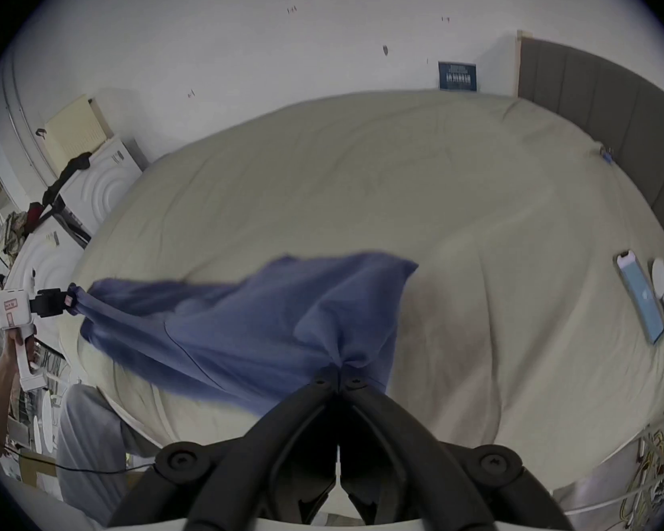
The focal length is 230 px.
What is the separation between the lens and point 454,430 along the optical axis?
129 millimetres

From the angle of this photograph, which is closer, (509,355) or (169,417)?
(509,355)

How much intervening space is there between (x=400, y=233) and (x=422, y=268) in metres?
0.054

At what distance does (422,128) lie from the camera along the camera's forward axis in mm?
409

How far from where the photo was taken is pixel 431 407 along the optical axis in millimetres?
146

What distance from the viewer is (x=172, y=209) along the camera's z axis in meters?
0.469

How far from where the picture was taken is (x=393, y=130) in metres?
0.425

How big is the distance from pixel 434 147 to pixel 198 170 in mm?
647

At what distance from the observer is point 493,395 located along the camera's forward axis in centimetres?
13.5

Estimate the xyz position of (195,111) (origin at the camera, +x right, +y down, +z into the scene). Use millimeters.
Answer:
(-758, -852, 920)

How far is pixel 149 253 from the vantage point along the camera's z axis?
0.384 m

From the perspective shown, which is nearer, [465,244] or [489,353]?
[489,353]

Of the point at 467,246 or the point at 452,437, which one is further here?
the point at 467,246

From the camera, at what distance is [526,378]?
0.130 metres

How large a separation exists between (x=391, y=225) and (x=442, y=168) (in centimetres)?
15.1

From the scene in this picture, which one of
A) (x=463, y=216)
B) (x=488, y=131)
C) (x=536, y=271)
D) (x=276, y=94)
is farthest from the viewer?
(x=276, y=94)

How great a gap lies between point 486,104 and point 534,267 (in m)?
0.619

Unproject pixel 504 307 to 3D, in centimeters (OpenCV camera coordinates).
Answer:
(16.6, 3.9, 17.4)

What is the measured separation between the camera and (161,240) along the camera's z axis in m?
0.397

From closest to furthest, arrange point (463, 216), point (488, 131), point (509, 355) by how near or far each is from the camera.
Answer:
1. point (509, 355)
2. point (463, 216)
3. point (488, 131)

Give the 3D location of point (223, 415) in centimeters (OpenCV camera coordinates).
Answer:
(-11.2, 14.9, 18.1)

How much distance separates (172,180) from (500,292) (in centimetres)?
91.0

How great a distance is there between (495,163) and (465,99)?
1.482 feet
